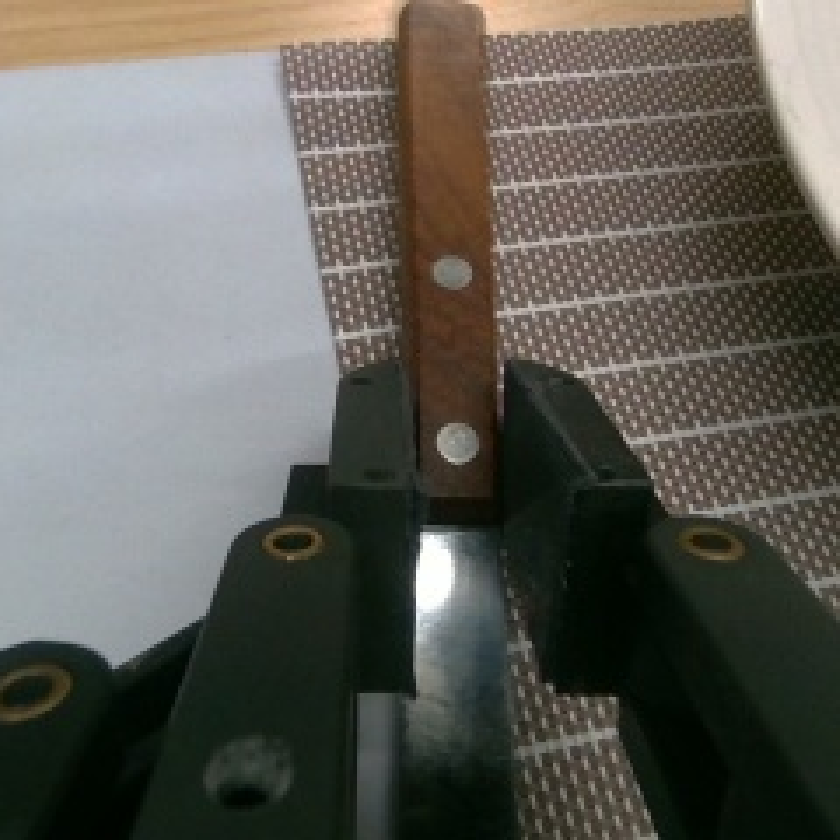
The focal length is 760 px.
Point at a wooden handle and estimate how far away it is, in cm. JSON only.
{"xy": [446, 288], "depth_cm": 10.2}
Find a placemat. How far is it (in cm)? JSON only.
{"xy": [680, 292], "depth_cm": 12.8}
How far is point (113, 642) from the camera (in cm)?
10.1
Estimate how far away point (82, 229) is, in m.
0.128
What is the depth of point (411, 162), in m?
0.110
